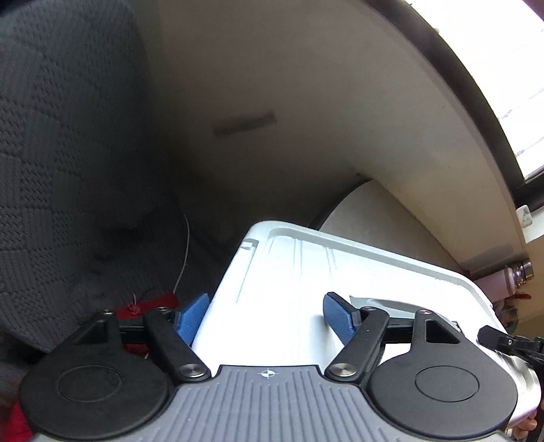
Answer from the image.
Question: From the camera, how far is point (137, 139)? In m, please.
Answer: 0.365

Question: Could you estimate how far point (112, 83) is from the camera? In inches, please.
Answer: 9.8

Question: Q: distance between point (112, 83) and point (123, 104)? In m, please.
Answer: 0.047

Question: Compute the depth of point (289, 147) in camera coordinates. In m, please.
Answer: 0.438

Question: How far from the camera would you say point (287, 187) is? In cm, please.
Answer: 51.7

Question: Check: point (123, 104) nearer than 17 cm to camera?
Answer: No.

